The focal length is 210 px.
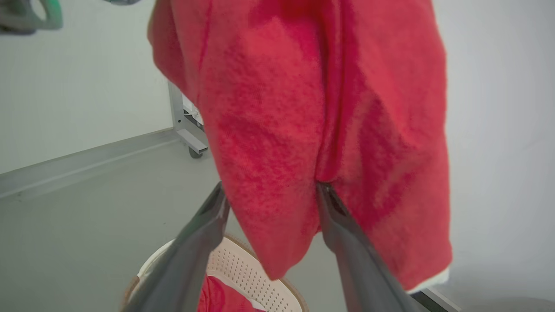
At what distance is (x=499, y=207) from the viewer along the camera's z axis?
0.382 meters

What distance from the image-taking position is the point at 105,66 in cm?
50.0

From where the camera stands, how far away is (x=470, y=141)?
380 millimetres

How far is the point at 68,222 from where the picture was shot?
1.390 feet

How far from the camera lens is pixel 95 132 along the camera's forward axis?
0.542m

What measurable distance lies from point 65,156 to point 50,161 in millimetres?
32

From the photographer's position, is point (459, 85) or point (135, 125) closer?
point (459, 85)

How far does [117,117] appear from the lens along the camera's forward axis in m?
0.566

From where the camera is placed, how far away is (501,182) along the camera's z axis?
0.367 metres

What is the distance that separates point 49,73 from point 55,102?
0.064 meters

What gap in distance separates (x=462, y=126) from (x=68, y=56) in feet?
2.673

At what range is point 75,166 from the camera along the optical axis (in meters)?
0.531

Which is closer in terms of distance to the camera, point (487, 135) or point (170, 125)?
point (487, 135)

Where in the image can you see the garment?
[303,130]

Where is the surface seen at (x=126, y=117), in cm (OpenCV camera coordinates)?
(-40.7, -15.5, 58.4)

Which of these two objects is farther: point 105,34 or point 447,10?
point 105,34

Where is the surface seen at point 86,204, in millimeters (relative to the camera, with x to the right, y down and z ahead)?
(-418, 71, 465)

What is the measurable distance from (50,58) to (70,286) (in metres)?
0.448
